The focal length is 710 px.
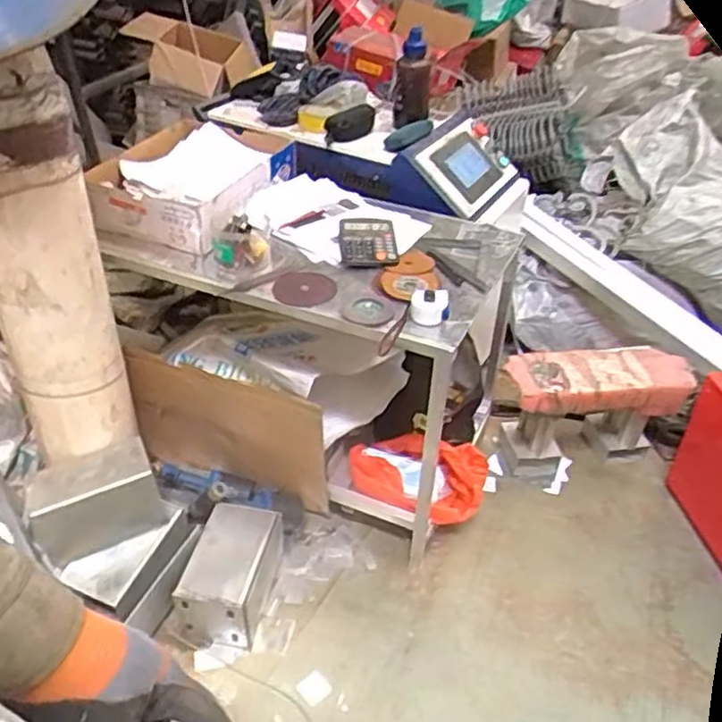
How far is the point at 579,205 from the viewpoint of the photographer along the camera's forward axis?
2072 millimetres

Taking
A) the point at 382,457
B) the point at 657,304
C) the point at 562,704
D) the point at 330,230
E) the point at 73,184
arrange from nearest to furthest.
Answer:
1. the point at 73,184
2. the point at 562,704
3. the point at 330,230
4. the point at 382,457
5. the point at 657,304

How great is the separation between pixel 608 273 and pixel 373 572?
3.420 ft

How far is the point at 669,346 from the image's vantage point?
6.149ft

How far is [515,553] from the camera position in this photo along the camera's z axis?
1.58 meters

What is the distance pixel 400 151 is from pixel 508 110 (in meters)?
0.79

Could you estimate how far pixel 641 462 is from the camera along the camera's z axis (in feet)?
5.89

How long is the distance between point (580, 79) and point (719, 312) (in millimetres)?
845

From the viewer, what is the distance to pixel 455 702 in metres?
1.32

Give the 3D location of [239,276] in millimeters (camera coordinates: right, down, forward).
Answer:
(-229, -160, 1353)

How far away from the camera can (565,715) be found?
129.5cm

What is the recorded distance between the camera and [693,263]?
1.88 m

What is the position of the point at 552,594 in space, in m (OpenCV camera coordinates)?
(0.401, 0.489, 1.496)

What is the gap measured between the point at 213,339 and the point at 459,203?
2.064 ft

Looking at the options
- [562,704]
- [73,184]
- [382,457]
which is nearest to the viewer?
[73,184]

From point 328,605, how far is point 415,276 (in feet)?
2.28

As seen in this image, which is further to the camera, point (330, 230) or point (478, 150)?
point (478, 150)

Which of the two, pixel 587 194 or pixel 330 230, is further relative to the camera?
pixel 587 194

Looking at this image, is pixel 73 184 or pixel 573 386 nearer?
pixel 73 184

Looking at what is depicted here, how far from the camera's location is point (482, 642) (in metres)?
1.42

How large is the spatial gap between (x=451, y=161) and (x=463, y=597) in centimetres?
98.6

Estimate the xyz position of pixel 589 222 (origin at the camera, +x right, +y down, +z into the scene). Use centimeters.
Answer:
(64.1, -39.0, 200.8)

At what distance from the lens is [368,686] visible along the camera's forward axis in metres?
1.35
